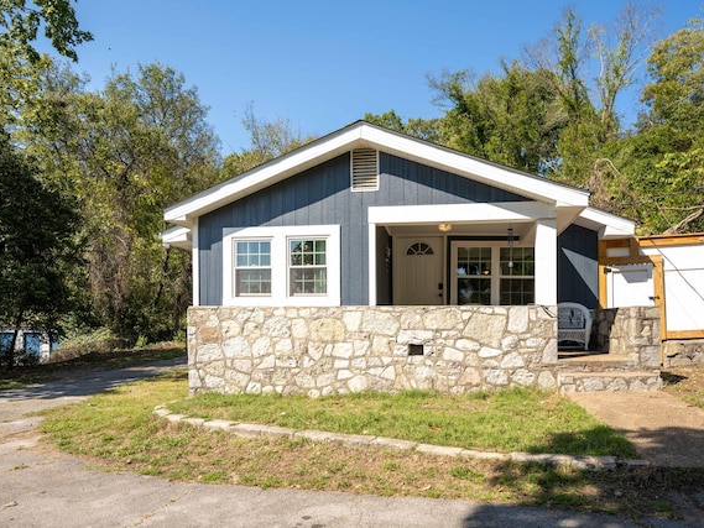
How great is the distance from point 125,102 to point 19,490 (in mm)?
19818

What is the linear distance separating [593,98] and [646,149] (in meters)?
8.43

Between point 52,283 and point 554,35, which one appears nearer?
point 52,283

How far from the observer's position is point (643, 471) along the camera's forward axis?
14.0 ft

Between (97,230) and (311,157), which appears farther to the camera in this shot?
(97,230)

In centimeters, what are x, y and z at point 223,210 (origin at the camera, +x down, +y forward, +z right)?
(-88, 854, -211)

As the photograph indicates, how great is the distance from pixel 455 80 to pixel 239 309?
75.2 ft

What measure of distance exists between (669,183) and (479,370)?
10.6 metres

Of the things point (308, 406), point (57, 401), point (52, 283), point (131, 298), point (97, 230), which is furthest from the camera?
point (131, 298)

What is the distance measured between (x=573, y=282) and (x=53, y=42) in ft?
41.2

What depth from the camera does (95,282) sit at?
67.8 feet

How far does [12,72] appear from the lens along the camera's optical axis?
40.1 feet

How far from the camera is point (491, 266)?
10.9 m

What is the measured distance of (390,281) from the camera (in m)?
11.0

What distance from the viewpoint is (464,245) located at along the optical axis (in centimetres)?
1099

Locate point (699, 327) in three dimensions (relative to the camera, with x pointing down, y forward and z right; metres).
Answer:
(1.13, 8.96, 6.20)

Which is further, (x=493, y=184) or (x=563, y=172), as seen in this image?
(x=563, y=172)

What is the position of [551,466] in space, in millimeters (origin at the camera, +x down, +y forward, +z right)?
(1808, 4522, 1776)

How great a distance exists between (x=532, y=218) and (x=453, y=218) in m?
1.17

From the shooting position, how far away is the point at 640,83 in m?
24.7

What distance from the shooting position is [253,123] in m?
27.8

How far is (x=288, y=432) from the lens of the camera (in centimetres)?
571

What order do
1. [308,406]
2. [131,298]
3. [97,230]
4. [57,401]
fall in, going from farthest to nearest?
[131,298]
[97,230]
[57,401]
[308,406]
